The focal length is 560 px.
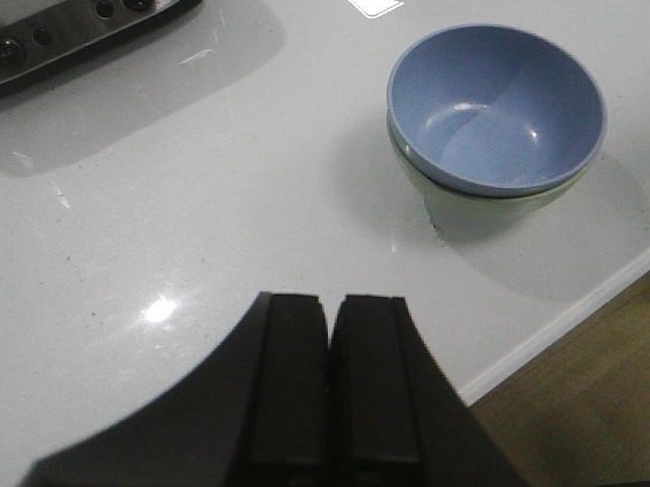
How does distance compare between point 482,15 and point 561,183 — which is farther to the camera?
point 482,15

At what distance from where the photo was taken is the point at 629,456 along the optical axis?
3.172 ft

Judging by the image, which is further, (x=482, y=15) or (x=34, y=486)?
(x=482, y=15)

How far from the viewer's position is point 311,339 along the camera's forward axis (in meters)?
0.099

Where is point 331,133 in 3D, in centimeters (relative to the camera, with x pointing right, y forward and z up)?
(0.5, 43.8, 8.7)

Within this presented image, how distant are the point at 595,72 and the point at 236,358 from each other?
1.470 feet

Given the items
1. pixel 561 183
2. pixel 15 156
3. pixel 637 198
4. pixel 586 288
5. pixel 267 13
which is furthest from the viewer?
pixel 267 13

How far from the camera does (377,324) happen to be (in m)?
0.105

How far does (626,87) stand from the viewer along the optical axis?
1.413 ft

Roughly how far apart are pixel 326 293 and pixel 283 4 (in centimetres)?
31.1

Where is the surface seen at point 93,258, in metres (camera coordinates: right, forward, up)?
(-0.163, 0.402, -0.010)

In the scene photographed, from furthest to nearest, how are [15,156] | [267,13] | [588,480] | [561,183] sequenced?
[588,480]
[267,13]
[15,156]
[561,183]

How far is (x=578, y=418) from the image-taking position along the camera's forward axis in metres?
1.005

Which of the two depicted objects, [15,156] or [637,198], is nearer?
[637,198]

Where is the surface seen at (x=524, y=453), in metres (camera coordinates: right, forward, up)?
(0.341, 0.988, -0.357)

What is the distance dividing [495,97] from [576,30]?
0.136 meters

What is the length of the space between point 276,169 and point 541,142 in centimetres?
19.1

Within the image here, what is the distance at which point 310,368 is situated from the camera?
0.091 meters

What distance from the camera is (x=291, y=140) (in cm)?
43.9

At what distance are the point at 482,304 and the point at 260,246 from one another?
0.152 meters

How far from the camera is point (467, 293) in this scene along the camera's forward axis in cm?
35.9

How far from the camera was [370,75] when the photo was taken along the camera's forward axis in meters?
0.467
